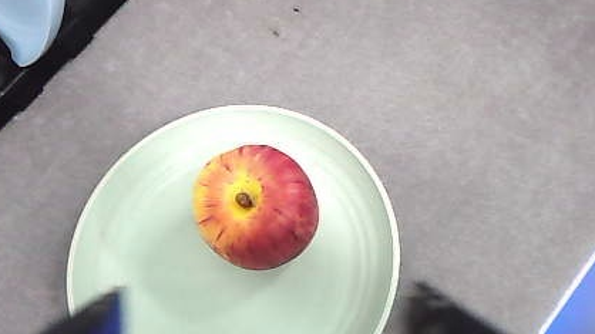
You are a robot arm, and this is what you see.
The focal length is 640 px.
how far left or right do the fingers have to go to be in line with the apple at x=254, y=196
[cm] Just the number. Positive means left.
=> 0.7
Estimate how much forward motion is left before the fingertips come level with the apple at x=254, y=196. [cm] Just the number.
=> 22.7
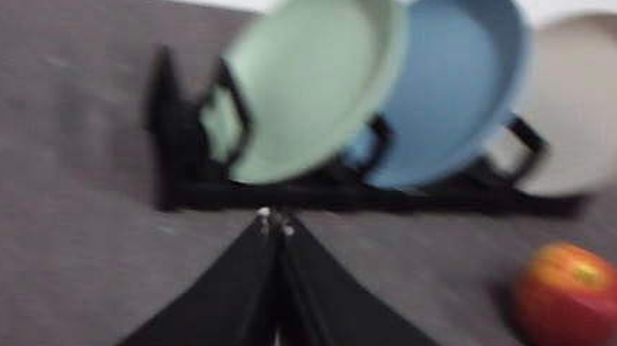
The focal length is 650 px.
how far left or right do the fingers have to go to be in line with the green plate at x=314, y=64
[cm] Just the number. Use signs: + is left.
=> -3.2
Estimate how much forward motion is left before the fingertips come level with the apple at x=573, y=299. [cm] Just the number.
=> 24.6
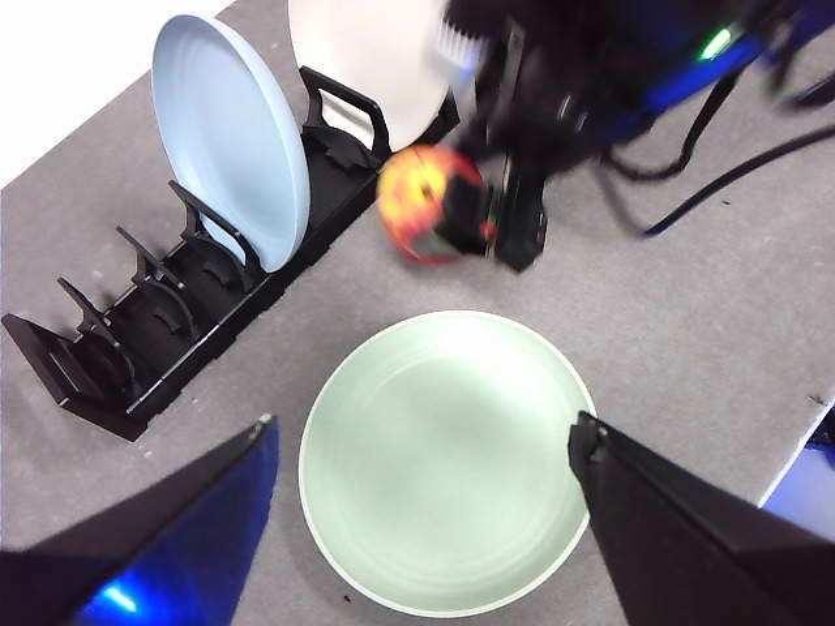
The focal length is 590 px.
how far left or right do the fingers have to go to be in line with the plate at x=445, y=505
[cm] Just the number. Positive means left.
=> -1.2
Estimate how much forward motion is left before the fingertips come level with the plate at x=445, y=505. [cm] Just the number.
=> 21.0
